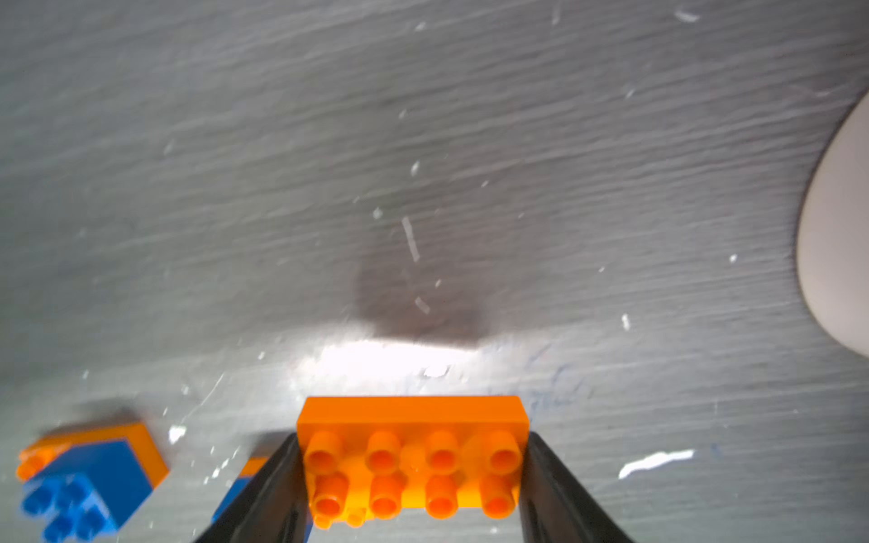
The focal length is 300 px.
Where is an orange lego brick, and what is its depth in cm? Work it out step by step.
Pixel: (427, 453)
Endpoints: (303, 463), (522, 461)
Apparent size = √((522 − 303)² + (463 − 461)²) = 219 px
Actual size ≈ 5.7 cm
Distance from the camera = focal length × actual size ÷ apparent size = 300 × 5.7 ÷ 219 = 7.8 cm
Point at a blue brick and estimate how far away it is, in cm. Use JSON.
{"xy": [88, 491], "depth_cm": 12.8}
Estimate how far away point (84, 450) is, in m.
0.141
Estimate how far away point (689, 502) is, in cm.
14.2
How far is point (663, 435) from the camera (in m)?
0.133
